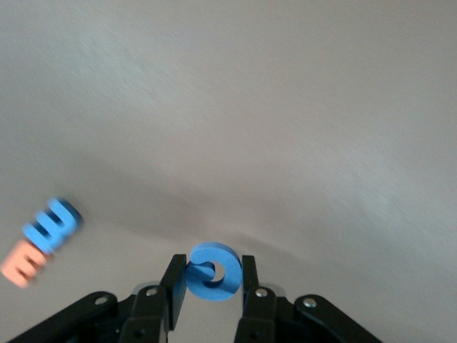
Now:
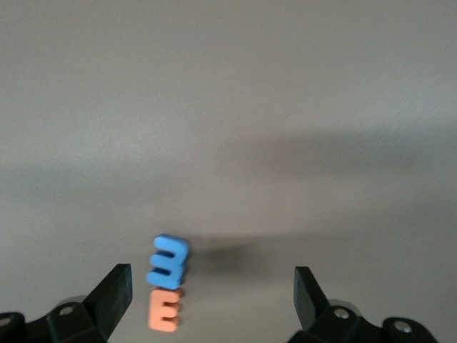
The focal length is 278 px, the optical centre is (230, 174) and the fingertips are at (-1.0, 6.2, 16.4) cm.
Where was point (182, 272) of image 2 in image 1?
[61, 242]
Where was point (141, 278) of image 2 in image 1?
[19, 224]
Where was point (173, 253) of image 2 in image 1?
[61, 221]
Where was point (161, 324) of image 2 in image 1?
[14, 275]
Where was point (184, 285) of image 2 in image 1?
[56, 253]
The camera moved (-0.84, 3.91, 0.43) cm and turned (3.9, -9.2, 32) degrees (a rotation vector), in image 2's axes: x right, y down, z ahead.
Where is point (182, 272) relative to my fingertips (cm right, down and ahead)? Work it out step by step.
Same point in image 1: (61, 242)
Lens distortion: small
Corrected for the turn = (61, 242) rotated by (-3.9, 9.2, -32) degrees = (174, 321)
Shift in y = 321 - 272 = 49 px
Pixels from centre = 321 - 174 = 147 px
Depth = (focal length * move down - pixels from centre * move ahead) / shift = (278 * 3.91 - 147 * 0.43) / 49 = (1086.98 - 63.21) / 49 = 1023.77 / 49 = 20.9 cm
Right of the camera = (x - centre x) * depth / focal length = (182 - 230) * 20.9 / 278 = -3.6 cm
Down from the camera = (y - centre y) * depth / focal length = (272 - 174) * 20.9 / 278 = 7.4 cm
Offset = (right, down, depth) - fingertips = (-3.6, 7.4, 20.9) - (-1.0, 6.2, 16.4) = (-2.6, 1.2, 4.5) cm
Between the fingers? no
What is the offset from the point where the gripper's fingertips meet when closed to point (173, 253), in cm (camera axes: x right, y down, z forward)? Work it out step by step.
Same point in image 1: (61, 221)
Lens distortion: small
Corrected for the turn = (61, 221) rotated by (-3.9, 9.2, -32) degrees = (164, 303)
Shift in y = 303 - 253 = 50 px
Pixels from centre = 303 - 174 = 129 px
Depth = (focal length * move down - pixels from centre * move ahead) / shift = (278 * 3.91 - 129 * 0.43) / 50 = (1086.98 - 55.47) / 50 = 1031.51 / 50 = 20.6 cm
Right of the camera = (x - centre x) * depth / focal length = (173 - 230) * 20.6 / 278 = -4.2 cm
Down from the camera = (y - centre y) * depth / focal length = (253 - 174) * 20.6 / 278 = 5.9 cm
Offset = (right, down, depth) - fingertips = (-4.2, 5.9, 20.6) - (-1.0, 6.2, 16.4) = (-3.2, -0.3, 4.2) cm
Between the fingers? no
